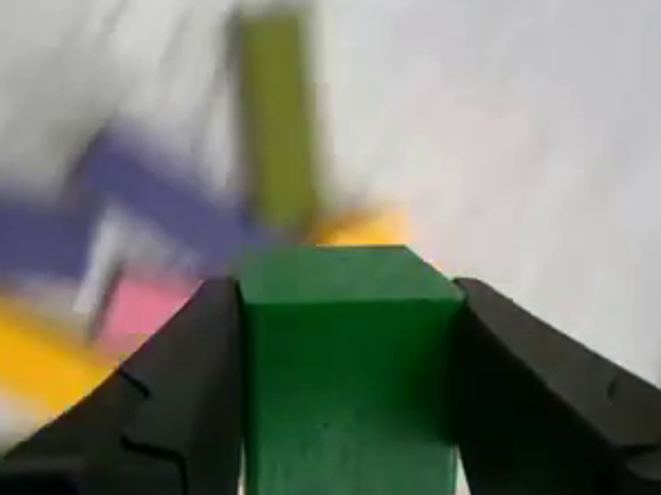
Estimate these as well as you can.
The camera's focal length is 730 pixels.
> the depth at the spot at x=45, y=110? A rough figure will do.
approximately 9 in
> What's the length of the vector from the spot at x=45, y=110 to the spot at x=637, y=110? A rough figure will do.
approximately 9 in
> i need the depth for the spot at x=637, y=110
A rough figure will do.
approximately 12 in
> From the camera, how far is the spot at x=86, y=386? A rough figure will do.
approximately 9 in
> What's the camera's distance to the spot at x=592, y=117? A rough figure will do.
approximately 12 in
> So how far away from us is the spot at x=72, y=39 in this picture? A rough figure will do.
approximately 9 in
